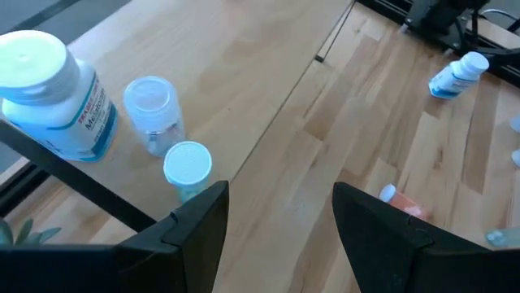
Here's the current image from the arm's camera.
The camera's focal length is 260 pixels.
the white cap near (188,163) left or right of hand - left
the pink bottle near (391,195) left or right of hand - right
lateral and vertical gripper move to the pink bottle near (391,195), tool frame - right 0.173 m; down 0.135 m
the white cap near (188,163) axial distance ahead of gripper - 0.039 m
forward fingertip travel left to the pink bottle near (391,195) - 0.233 m
